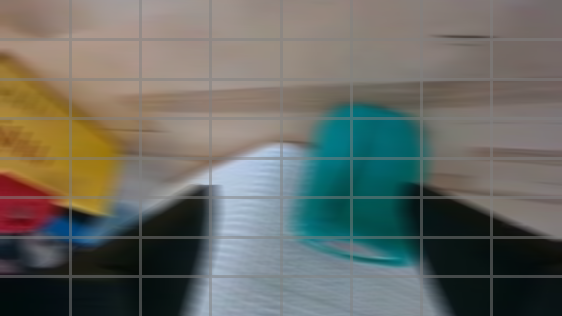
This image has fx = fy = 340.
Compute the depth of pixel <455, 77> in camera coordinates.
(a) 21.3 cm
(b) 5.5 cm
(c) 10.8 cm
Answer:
(c)
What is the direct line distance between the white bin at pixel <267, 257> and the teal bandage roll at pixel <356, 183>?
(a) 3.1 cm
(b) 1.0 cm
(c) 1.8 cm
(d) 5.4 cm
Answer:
(d)
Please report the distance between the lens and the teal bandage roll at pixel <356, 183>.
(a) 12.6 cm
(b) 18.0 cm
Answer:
(a)
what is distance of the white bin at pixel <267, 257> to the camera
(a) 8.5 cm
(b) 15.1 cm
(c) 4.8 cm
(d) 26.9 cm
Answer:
(b)
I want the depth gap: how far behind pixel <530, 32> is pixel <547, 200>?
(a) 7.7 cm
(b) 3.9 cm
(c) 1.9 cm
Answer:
(a)
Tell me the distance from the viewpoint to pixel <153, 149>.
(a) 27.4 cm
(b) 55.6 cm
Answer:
(a)
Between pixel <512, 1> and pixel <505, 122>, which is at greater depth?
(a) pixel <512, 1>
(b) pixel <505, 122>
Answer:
(b)
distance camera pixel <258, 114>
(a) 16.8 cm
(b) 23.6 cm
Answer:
(a)
